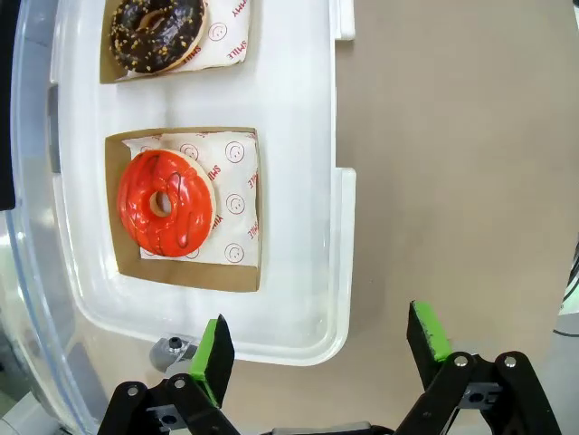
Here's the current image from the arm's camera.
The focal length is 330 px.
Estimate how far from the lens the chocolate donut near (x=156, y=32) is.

22 centimetres

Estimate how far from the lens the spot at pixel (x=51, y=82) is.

27 centimetres

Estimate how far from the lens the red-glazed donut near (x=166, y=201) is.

26 centimetres

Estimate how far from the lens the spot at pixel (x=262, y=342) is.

29 centimetres

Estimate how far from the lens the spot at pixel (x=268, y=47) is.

24 centimetres

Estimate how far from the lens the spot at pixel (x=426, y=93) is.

24 centimetres

